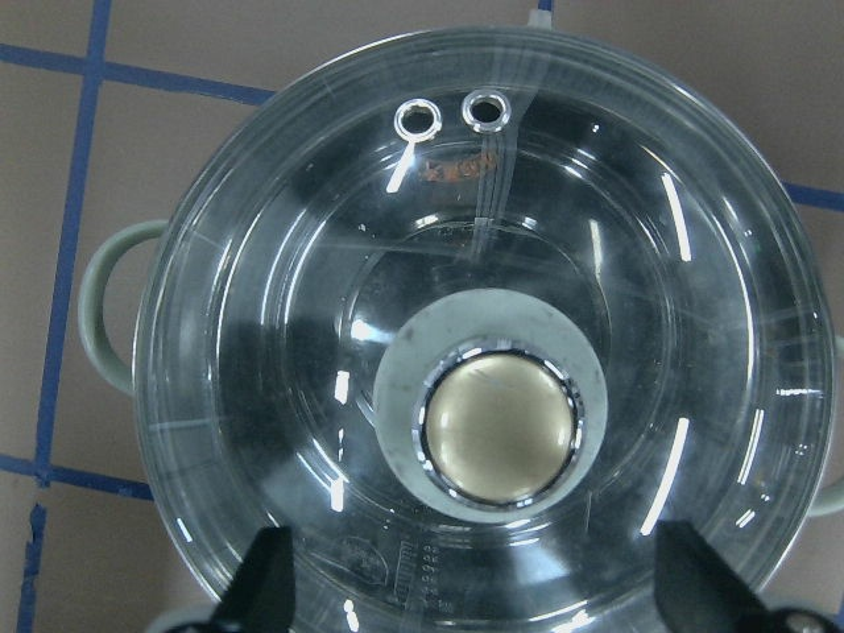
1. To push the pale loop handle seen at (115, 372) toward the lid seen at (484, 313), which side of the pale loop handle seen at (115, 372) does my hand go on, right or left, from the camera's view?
left
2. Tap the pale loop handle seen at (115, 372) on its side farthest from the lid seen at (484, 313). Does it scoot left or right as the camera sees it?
right
